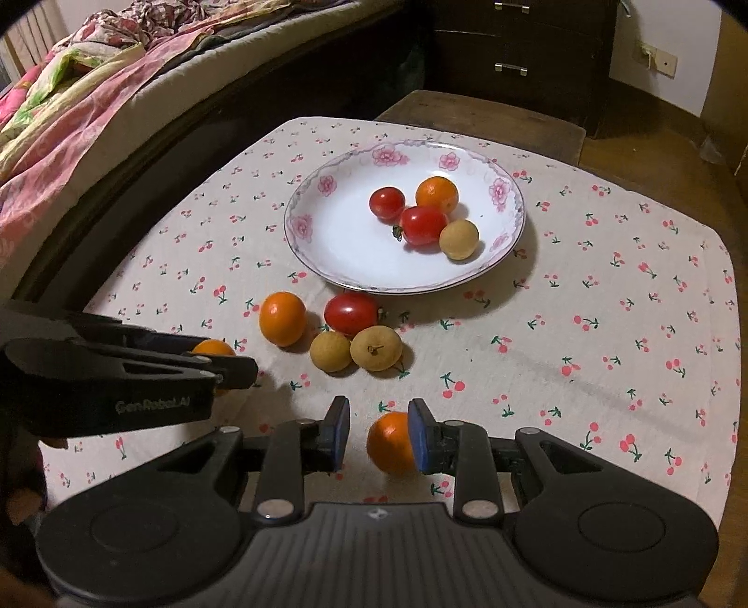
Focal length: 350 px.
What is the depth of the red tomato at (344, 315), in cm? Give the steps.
Actual size: about 3.5 cm
Edges: (327, 325), (375, 300)
Size in the image = sqrt((375 - 327)^2 + (325 - 300)^2) = 54 px
Distance = focal length * actual size / size in the image = 350 * 3.5 / 54 = 22.7 cm
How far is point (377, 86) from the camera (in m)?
0.71
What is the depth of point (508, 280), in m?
0.24
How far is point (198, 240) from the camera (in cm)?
31.2
